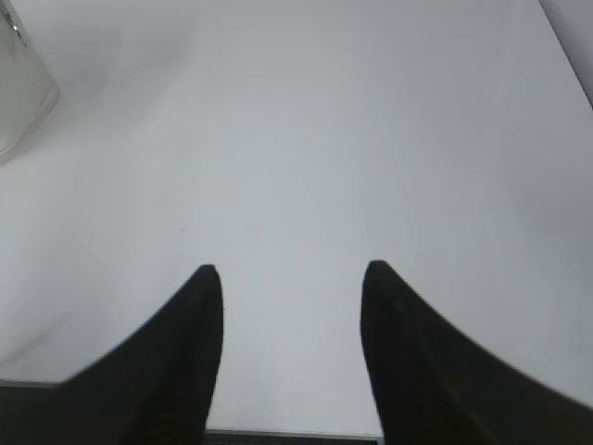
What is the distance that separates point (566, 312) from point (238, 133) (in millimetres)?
327

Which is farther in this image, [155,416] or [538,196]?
[538,196]

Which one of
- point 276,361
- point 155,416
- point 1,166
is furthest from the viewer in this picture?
point 1,166

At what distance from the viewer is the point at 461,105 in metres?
0.488

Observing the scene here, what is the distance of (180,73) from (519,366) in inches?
17.52

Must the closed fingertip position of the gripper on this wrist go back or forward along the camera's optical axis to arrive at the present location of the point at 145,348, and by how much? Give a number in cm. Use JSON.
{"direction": "back", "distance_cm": 4.1}

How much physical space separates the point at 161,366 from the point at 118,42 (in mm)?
580

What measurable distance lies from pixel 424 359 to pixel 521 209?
1.213 ft

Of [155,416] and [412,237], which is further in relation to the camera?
[412,237]

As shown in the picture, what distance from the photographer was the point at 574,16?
56.3 cm

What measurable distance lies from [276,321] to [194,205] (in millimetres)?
136

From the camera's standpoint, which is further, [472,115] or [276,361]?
[472,115]

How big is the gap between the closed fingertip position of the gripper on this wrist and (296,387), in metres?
0.214

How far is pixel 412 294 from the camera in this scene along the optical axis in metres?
0.097

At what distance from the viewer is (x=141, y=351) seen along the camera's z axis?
79mm

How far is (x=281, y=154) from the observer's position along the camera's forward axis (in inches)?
17.62

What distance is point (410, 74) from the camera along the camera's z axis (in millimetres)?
523

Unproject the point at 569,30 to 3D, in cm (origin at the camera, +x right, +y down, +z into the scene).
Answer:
(33.5, -21.7, 56.7)

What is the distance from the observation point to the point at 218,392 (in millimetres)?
310

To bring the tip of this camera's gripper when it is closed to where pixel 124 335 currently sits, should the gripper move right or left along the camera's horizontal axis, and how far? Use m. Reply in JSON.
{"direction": "left", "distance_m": 0.127}

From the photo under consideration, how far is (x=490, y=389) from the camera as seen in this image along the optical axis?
0.218ft

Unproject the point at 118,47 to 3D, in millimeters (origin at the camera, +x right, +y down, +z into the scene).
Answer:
(-221, -193, 561)

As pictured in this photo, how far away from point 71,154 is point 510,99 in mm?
457

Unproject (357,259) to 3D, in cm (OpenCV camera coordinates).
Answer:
(4.8, 4.4, 37.2)

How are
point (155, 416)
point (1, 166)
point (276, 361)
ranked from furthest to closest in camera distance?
point (1, 166)
point (276, 361)
point (155, 416)

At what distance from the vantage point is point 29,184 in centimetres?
42.9

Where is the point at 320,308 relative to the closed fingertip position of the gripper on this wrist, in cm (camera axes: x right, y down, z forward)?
(1.8, 5.3, 22.5)
